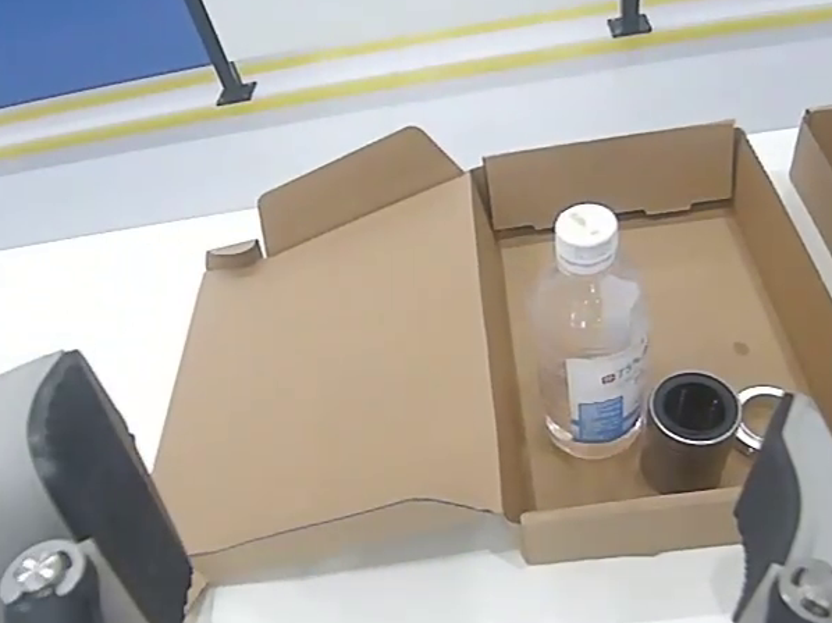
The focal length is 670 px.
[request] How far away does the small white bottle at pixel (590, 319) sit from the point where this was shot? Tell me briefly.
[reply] The camera sees the small white bottle at pixel (590, 319) at a depth of 13.4in.
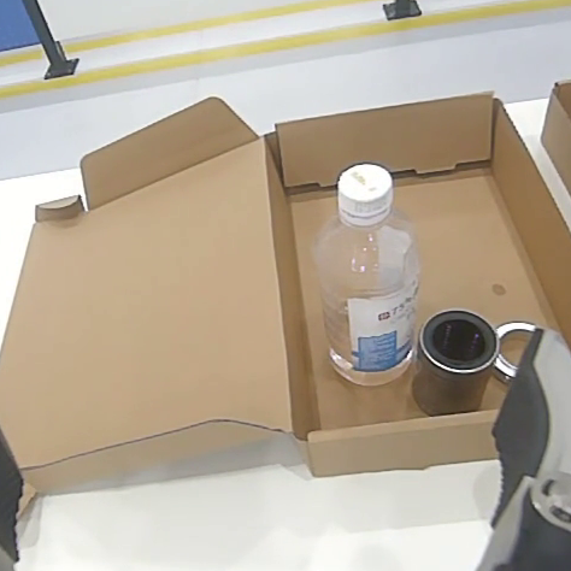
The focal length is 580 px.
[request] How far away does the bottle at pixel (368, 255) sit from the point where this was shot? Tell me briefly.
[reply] The camera sees the bottle at pixel (368, 255) at a depth of 13.4in.
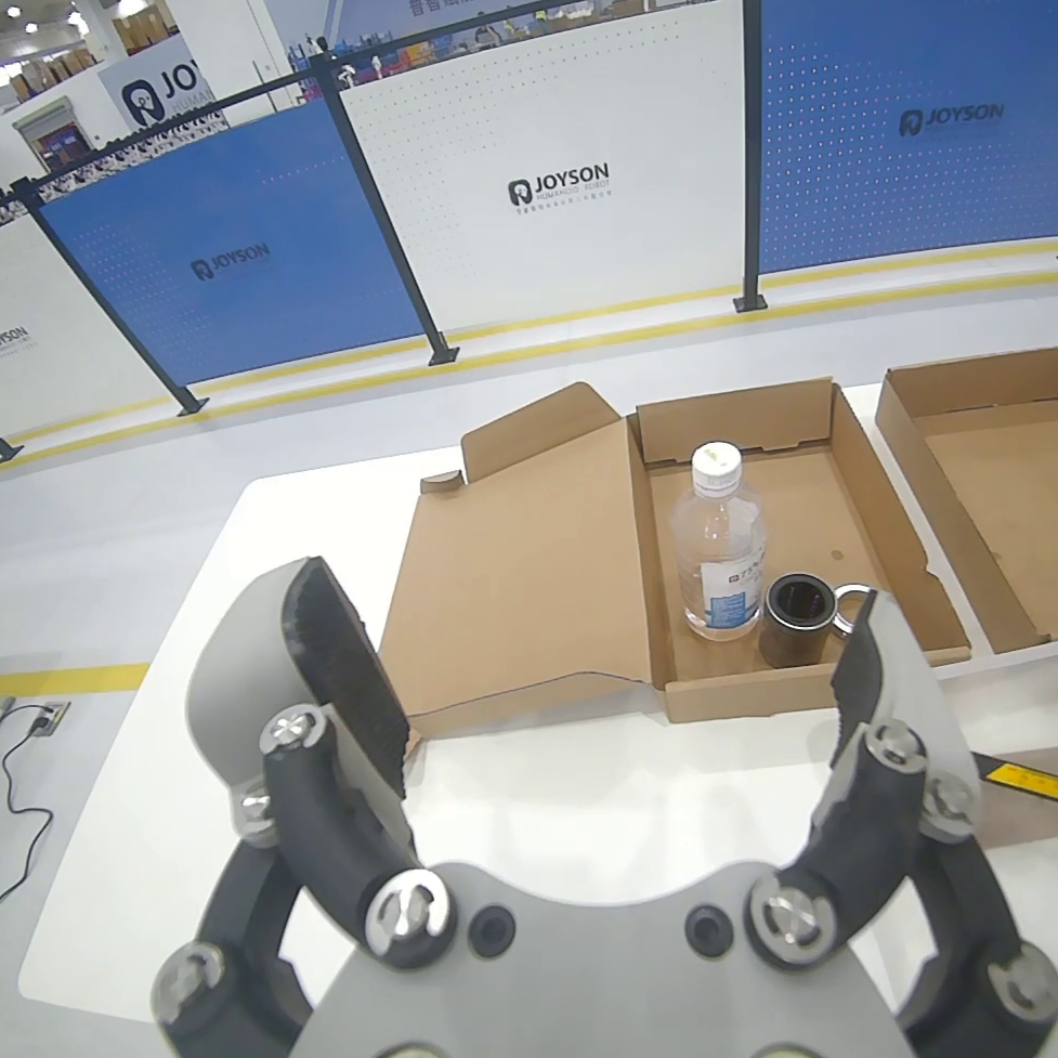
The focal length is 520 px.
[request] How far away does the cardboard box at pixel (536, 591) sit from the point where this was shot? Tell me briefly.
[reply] The camera sees the cardboard box at pixel (536, 591) at a depth of 18.1in.
